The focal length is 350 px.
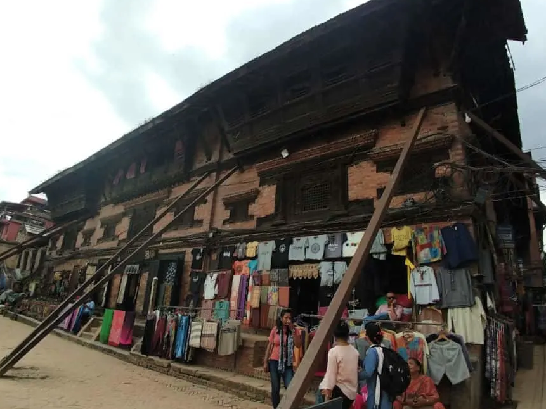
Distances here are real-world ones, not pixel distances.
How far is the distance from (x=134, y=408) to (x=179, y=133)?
1192cm

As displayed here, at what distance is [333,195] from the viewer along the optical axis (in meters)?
10.8

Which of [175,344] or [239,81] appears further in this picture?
[239,81]

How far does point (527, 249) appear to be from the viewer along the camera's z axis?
21530 mm

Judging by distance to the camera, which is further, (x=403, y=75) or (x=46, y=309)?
(x=46, y=309)

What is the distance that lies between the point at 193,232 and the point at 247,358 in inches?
260

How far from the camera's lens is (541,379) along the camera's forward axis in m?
9.54

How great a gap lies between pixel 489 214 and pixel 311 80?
6630 mm

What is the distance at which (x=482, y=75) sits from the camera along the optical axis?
11505mm

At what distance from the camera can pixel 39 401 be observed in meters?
6.24

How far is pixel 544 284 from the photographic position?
2131 cm

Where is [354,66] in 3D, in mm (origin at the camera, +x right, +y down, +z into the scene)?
(2358, -4047, 10426)

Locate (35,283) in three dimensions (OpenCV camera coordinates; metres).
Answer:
(-16.58, 5.52, 23.67)

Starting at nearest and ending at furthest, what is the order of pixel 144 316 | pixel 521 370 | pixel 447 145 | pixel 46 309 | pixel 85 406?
pixel 85 406 < pixel 447 145 < pixel 521 370 < pixel 144 316 < pixel 46 309

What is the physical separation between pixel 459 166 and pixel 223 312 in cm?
801

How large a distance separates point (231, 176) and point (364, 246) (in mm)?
9984

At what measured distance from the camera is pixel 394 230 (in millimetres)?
8775

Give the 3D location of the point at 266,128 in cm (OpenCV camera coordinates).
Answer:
(-26, -272, 1253)

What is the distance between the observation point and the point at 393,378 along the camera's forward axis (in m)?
4.49

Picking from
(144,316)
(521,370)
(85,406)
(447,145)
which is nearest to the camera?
(85,406)

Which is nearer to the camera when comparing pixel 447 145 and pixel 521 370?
pixel 447 145

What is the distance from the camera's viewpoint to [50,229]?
70.7 ft

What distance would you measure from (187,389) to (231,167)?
835 cm
